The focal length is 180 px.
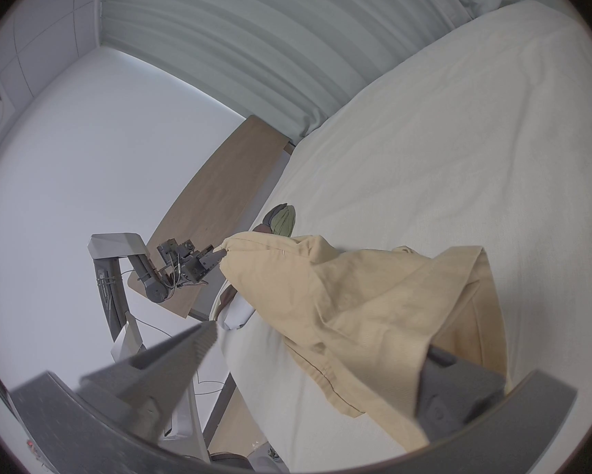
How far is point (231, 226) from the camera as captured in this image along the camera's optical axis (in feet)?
3.463

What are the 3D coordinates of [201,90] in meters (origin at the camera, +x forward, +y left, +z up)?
(1.100, 0.792, 1.227)

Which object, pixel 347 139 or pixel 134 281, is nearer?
pixel 347 139

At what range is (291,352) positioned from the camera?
0.280 m

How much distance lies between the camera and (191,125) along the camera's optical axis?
106.7 centimetres

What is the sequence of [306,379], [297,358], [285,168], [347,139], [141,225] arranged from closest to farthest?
[306,379] → [297,358] → [347,139] → [141,225] → [285,168]

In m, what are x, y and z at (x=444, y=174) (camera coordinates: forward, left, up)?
(0.207, -0.221, 0.092)

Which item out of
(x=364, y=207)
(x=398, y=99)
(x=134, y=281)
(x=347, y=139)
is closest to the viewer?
(x=364, y=207)

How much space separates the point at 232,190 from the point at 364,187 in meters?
0.941

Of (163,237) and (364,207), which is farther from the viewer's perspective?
(163,237)

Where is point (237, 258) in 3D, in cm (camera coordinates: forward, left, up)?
(32.4, 11.0, -4.1)

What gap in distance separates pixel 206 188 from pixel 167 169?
0.313 m

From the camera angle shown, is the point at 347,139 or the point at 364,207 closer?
the point at 364,207

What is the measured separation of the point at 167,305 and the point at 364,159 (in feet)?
3.661

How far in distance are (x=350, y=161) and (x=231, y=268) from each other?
1.411 ft

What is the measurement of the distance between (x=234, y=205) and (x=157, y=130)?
82.0 centimetres

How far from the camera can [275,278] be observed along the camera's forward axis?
256 mm

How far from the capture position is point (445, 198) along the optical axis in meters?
0.194

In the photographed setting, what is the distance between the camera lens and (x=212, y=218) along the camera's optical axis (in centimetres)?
100.3

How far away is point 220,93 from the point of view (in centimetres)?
110.3

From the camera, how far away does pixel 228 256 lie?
34.5 centimetres

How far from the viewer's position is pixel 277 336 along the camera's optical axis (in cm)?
34.1

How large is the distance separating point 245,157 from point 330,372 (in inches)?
51.06
